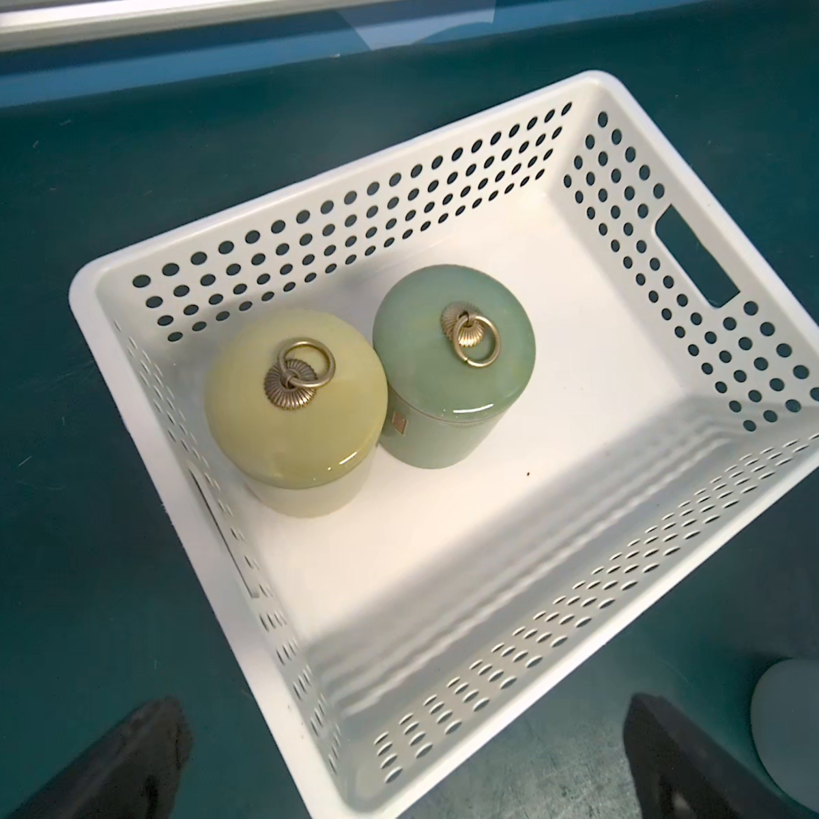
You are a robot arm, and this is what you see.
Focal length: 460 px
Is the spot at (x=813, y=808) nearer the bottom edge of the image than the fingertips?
Yes.
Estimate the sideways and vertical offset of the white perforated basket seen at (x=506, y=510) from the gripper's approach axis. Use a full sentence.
Move the gripper 6.1 cm to the right and 7.7 cm down.
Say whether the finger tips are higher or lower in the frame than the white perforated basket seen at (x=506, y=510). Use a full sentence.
In the frame, the finger tips appear lower than the white perforated basket seen at (x=506, y=510).
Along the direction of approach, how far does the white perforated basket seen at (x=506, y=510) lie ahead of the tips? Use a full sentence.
The along-axis distance from the fingertips to the white perforated basket seen at (x=506, y=510) works out to 17.4 cm.
